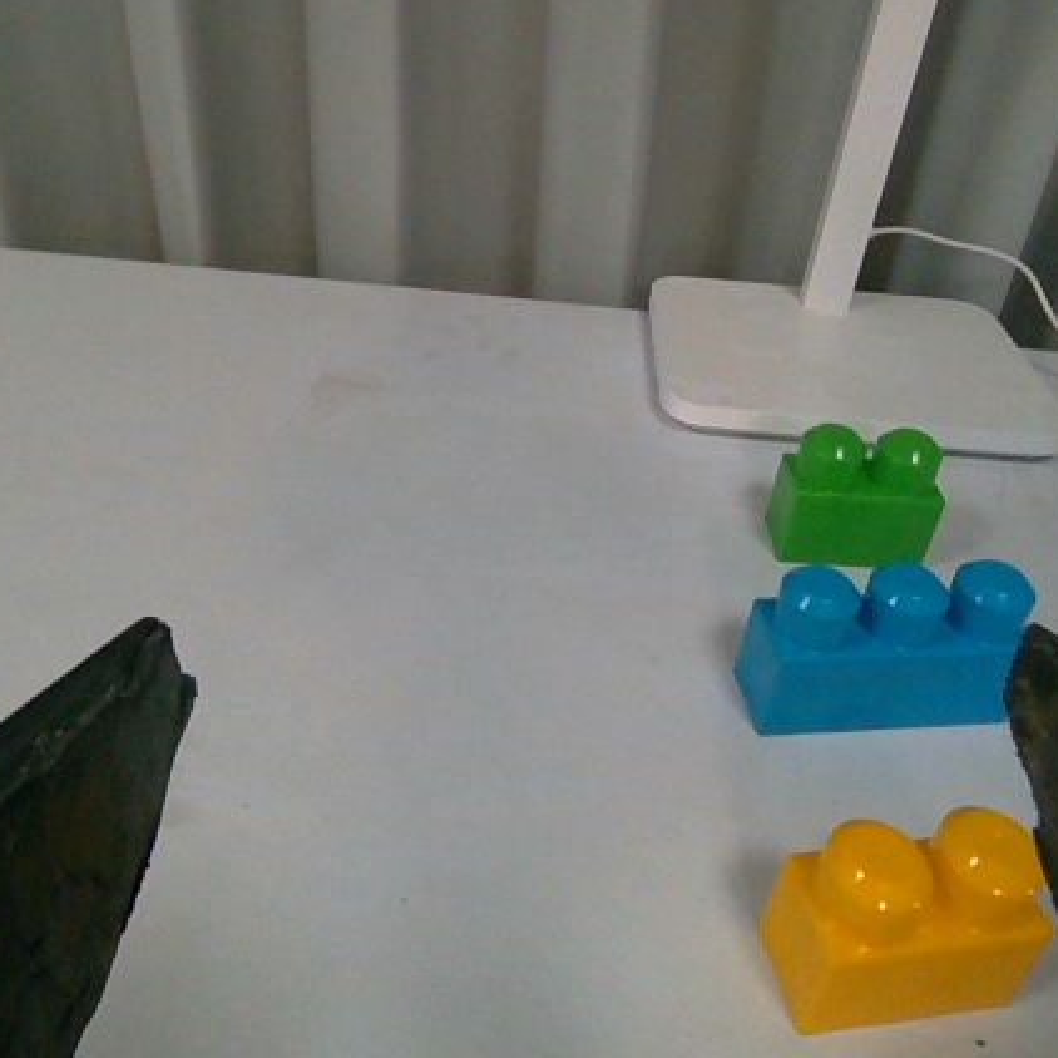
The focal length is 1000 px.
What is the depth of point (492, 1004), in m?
0.266
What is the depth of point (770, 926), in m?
0.275
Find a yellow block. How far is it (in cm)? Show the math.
Position in the image: (883, 926)
Edge pixels: (763, 937), (1036, 897)
Apparent size = sqrt((1036 - 763)**2 + (937 - 897)**2) = 276 px
Real size ~ 7.0 cm
Depth = focal length * real size / apparent size = 1000 * 7.0 / 276 = 25.4 cm
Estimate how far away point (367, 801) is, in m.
0.319
